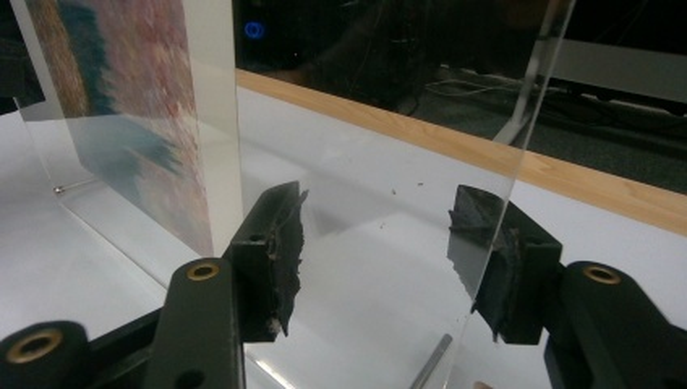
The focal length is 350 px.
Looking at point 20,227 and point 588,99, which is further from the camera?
point 588,99

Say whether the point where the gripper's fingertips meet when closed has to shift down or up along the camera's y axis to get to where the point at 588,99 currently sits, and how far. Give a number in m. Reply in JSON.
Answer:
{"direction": "up", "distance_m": 0.504}

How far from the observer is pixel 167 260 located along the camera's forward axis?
0.808 ft

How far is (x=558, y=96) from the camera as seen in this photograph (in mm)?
1871

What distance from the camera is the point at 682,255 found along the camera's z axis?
24.1 centimetres

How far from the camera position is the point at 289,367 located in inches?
7.49

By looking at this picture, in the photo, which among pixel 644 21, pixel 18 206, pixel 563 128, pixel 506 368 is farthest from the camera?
pixel 563 128

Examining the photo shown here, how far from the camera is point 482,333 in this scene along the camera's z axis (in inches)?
7.88

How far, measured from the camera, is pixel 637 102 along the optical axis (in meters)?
1.69

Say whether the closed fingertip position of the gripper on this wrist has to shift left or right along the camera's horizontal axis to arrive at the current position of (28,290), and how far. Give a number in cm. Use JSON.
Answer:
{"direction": "left", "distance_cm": 21.6}

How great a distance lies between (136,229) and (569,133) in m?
1.81

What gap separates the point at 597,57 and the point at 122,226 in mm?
1741

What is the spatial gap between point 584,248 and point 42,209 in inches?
16.71

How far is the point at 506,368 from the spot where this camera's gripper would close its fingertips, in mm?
137

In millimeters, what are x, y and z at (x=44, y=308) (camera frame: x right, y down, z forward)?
(-188, 72, 220)

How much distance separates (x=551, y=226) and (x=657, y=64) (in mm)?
1590

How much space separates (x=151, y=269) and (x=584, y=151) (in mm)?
1714

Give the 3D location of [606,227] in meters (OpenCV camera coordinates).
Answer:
(0.198, 0.025, 0.262)

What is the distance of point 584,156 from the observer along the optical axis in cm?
145.8

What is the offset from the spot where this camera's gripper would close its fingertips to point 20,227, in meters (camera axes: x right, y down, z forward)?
(-0.263, 0.020, 0.164)

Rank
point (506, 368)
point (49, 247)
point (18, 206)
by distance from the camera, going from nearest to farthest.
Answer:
point (506, 368) < point (49, 247) < point (18, 206)

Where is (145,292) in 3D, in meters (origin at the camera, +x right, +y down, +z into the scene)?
(-0.128, 0.064, 0.226)

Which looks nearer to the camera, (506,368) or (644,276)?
(506,368)

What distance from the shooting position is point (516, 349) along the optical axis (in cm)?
19.3

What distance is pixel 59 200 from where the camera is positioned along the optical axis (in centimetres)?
30.2

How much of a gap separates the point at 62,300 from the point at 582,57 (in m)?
1.78

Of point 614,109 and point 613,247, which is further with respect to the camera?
point 614,109
